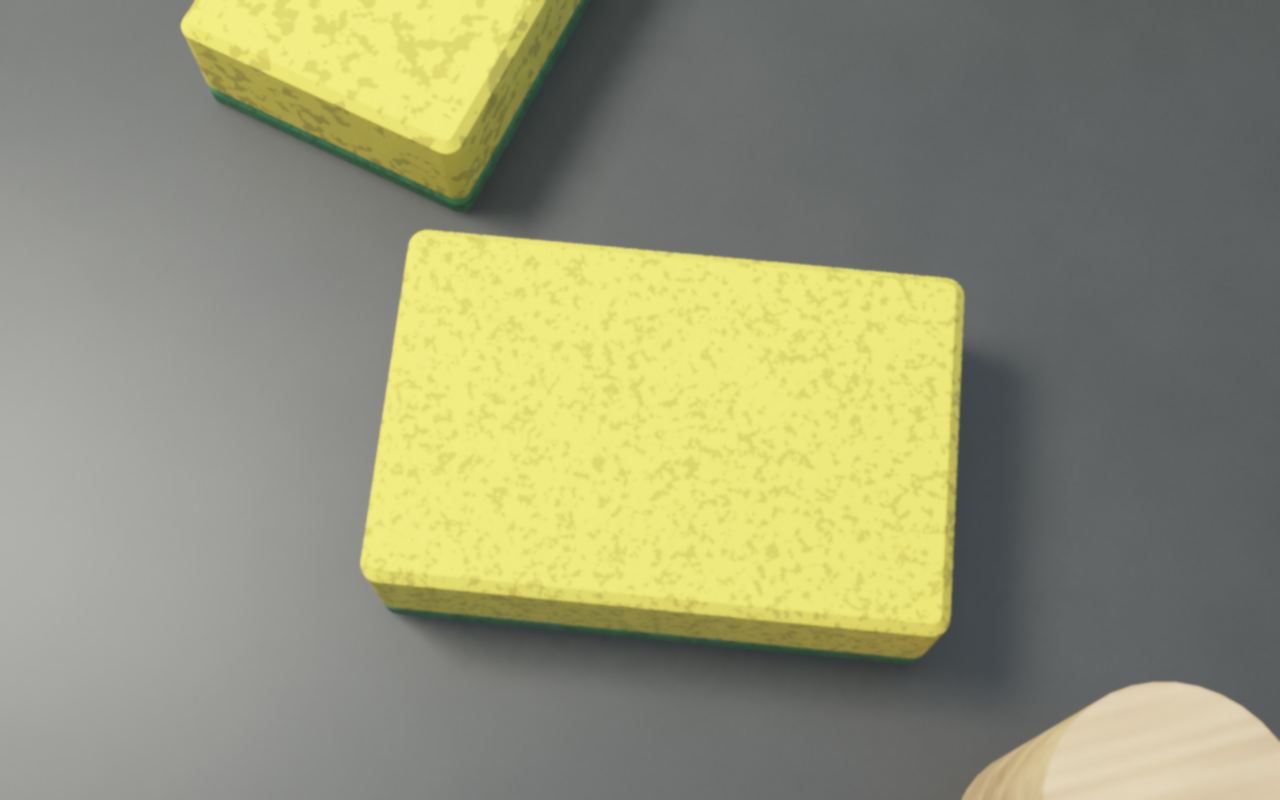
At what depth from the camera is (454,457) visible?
33.4 centimetres

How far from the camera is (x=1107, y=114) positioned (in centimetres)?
39.6

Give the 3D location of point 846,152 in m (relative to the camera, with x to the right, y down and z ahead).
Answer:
(0.046, -0.056, 0.392)

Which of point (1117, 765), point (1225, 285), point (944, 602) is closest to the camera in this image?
point (1117, 765)

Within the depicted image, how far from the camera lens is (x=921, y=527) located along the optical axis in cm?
33.1

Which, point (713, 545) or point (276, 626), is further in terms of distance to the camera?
point (276, 626)

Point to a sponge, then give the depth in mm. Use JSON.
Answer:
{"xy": [669, 448], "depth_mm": 335}

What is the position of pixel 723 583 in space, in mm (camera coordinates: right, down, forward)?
(16, 34, 327)

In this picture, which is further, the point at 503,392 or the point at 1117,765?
the point at 503,392

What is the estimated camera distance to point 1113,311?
38.1 cm

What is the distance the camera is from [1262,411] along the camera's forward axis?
374 mm

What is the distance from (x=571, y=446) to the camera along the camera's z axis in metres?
0.335

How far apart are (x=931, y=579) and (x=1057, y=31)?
0.479ft

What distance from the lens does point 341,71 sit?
1.188ft

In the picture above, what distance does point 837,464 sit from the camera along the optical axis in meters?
0.334

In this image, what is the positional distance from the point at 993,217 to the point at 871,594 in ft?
0.342

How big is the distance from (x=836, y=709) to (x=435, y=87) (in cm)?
15.2

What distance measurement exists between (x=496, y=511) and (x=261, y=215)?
101 mm
